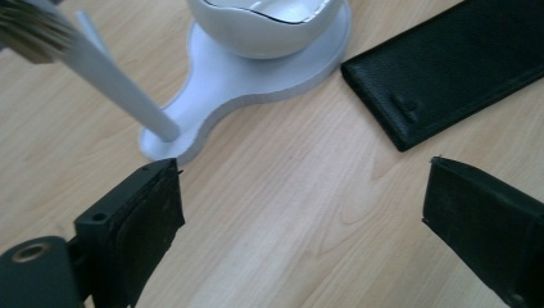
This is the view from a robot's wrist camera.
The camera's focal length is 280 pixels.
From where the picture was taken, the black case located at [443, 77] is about 23 cm away.
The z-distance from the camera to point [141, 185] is 7 cm.
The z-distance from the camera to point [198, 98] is 26 cm.
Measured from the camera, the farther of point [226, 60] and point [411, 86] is point [226, 60].
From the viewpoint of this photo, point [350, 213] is 21 cm away.
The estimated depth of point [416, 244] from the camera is 20 cm.
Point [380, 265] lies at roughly 19 cm from the camera.
